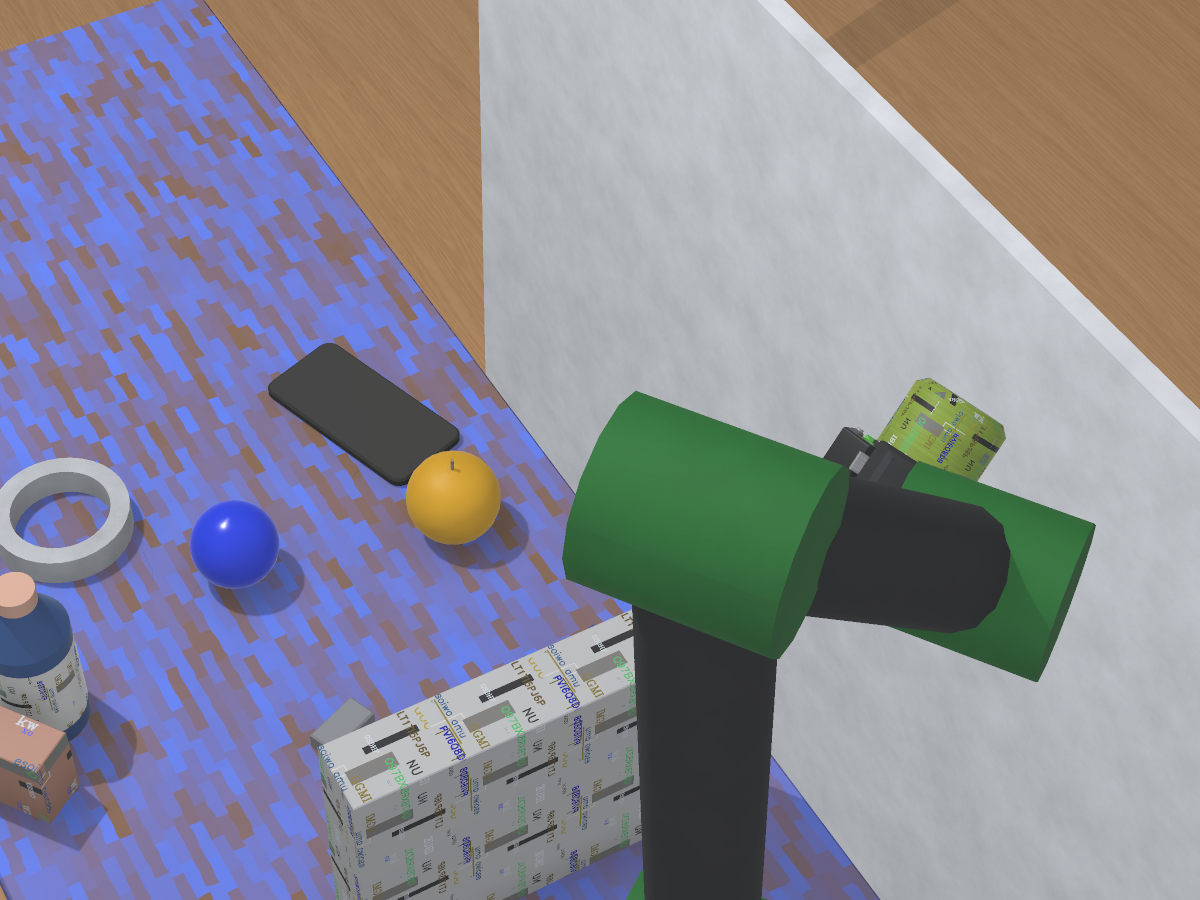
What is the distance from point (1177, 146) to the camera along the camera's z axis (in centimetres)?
343.1

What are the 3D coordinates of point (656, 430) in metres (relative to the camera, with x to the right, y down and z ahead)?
(0.023, -0.008, 0.905)

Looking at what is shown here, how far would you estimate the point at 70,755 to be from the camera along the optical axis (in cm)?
156.3

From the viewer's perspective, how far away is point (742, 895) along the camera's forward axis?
3.870 ft

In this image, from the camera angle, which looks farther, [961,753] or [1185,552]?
[961,753]

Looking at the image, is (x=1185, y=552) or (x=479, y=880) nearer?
(x=479, y=880)

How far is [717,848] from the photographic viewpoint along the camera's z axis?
111.6cm

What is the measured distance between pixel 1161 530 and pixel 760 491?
0.84m

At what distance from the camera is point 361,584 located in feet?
5.63

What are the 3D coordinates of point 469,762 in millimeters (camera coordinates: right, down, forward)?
(-80, 192, 1384)

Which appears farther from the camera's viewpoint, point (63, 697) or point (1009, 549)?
point (63, 697)

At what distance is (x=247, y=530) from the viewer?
166.7 centimetres

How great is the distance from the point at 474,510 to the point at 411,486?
53 millimetres

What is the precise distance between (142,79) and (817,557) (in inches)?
52.73

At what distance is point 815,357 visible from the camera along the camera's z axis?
2032mm

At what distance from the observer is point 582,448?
2.64 m

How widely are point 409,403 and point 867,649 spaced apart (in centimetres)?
57.9
